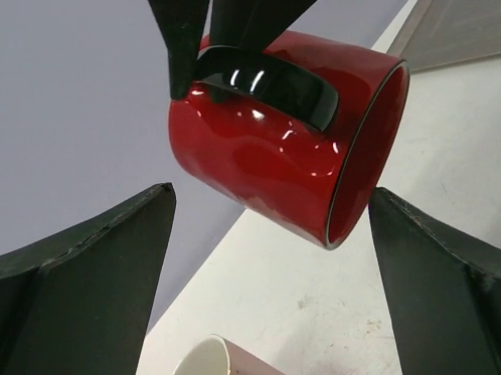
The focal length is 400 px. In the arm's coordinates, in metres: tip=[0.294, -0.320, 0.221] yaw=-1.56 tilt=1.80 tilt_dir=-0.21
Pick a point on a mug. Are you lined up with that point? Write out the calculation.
Mug: at (295, 141)
Spot straight below the gripper: (293, 213)
Offset right in the picture ≈ 0.019 m
Offset up in the picture ≈ 0.008 m
Picture right, in the arm's axes = (cos(yaw), sin(yaw)) = (cos(-1.56), sin(-1.56)) = (0.011, -1.000)
Picture up, in the arm's axes = (-sin(yaw), cos(yaw)) = (1.000, 0.011)
Move = offset right × picture right + offset up × picture up = 0.019 × (0.011, -1.000) + 0.008 × (1.000, 0.011) = (0.008, -0.019) m
Goal = tip + move = (0.294, -0.320) + (0.008, -0.019) = (0.302, -0.339) m
Length of the move = √(0.008² + (-0.019)²) = 0.021 m
Lined up (within 0.02 m)? 0.021 ≥ 0.02, so no
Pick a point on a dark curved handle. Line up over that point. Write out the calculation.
Dark curved handle: at (268, 78)
Spot straight below the gripper: (293, 213)
Offset right in the picture ≈ 0.033 m (as if seen from straight overhead; perspective puts the point's pixel left of the landing spot)
Offset up in the picture ≈ -0.004 m
Picture right, in the arm's axes = (cos(yaw), sin(yaw)) = (cos(-1.56), sin(-1.56)) = (0.011, -1.000)
Picture up, in the arm's axes = (-sin(yaw), cos(yaw)) = (1.000, 0.011)
Move = offset right × picture right + offset up × picture up = 0.033 × (0.011, -1.000) + (-0.004) × (1.000, 0.011) = (-0.004, -0.033) m
Goal = tip + move = (0.294, -0.320) + (-0.004, -0.033) = (0.290, -0.353) m
Length of the move = √((-0.004)² + (-0.033)²) = 0.033 m
Lined up to begin with (within 0.02 m)? 0.033 ≥ 0.02, so no
